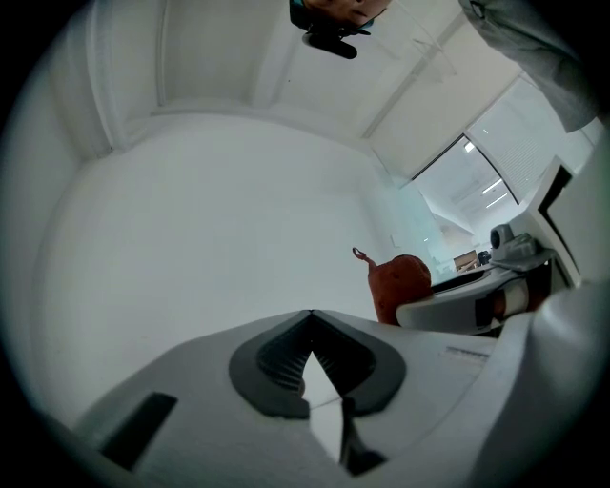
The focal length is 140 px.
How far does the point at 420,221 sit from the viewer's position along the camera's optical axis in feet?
3.745

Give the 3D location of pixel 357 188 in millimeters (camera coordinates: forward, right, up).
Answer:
(928, 351, 380)

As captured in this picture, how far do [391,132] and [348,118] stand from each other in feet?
2.242

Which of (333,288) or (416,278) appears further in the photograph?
(333,288)

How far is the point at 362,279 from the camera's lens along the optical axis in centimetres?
63.8

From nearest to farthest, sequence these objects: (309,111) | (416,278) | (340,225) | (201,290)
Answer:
1. (416,278)
2. (201,290)
3. (340,225)
4. (309,111)

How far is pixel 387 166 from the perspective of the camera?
1411 millimetres

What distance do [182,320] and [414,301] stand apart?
569mm

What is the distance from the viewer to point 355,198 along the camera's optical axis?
0.866 m

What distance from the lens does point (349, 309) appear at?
555 millimetres

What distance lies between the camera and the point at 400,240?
2.877 ft

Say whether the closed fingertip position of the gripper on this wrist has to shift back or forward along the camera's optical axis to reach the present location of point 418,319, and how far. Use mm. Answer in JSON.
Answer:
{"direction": "back", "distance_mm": 24}

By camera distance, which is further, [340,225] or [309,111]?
[309,111]

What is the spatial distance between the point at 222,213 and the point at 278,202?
0.812 feet

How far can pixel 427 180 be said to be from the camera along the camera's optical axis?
63.88 inches

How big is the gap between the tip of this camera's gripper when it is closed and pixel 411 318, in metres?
0.077

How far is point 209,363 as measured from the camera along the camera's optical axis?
4.4 centimetres

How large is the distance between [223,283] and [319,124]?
1803mm

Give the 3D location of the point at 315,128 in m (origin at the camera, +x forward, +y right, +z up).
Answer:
(1.243, 0.091, 1.181)

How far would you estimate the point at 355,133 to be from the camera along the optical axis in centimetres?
176.7

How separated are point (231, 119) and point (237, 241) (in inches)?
40.18

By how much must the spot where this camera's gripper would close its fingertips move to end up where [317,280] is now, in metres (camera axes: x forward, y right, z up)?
(0.448, 0.035, -0.096)

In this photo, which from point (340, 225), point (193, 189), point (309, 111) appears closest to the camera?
point (193, 189)

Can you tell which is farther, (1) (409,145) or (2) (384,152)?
(2) (384,152)

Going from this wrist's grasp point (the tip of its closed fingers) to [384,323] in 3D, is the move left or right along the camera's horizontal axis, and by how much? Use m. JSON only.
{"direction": "right", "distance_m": 0.066}

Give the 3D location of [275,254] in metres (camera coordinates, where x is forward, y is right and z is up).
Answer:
(0.539, -0.119, -0.042)

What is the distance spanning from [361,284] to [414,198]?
1.324m
